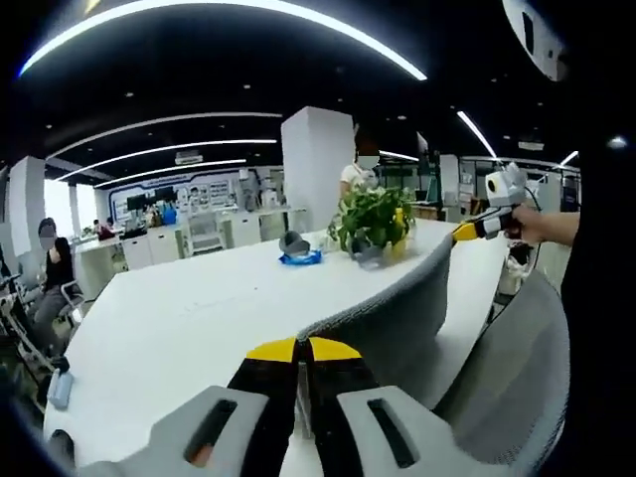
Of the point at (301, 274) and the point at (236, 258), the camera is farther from the point at (236, 258).
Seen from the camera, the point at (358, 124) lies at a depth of 416 cm.
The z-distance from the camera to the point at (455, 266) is 68 cm.
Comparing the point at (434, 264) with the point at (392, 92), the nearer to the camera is the point at (434, 264).
